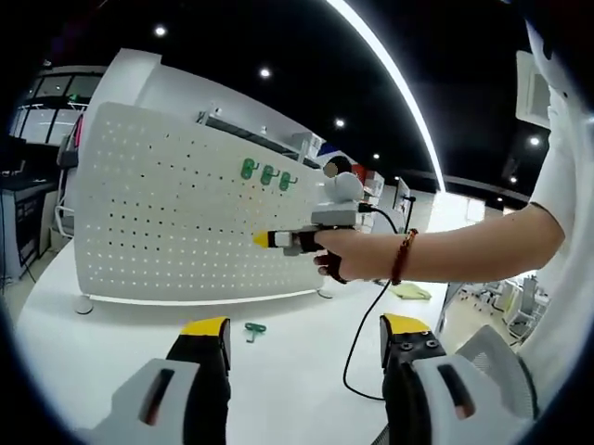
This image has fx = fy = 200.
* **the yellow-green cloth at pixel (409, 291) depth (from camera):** 32.3 in.
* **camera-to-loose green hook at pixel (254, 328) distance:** 13.7 in.
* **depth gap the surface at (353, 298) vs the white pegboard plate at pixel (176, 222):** 13.4 in.
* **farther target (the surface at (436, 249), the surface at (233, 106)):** The surface at (233, 106).
